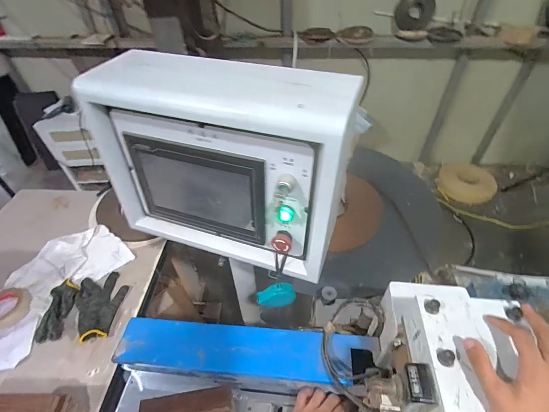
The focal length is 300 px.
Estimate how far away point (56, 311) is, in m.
0.82
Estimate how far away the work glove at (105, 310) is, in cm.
84.9
